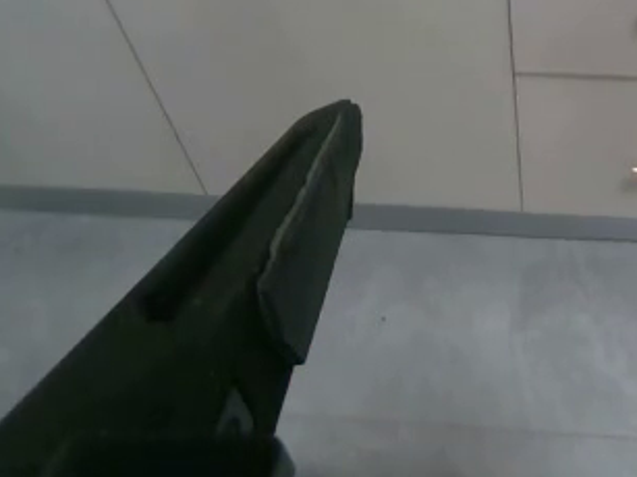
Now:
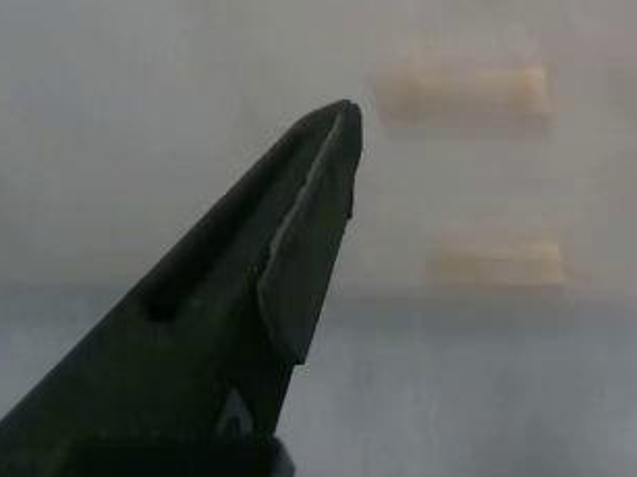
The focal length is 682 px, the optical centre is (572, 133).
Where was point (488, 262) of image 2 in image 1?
out of view
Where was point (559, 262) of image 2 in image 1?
out of view
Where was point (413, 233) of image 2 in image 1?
[622, 153]
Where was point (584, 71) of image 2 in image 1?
out of view
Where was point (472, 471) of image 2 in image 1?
out of view
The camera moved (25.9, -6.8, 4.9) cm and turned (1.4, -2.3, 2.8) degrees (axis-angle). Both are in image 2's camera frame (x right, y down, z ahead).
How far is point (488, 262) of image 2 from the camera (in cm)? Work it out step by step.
Match in image 1: out of view, so can't triangulate
Depth by eye ≈ 75.2 cm
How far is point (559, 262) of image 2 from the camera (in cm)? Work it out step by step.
Match in image 1: out of view, so can't triangulate
Depth by eye ≈ 74.9 cm
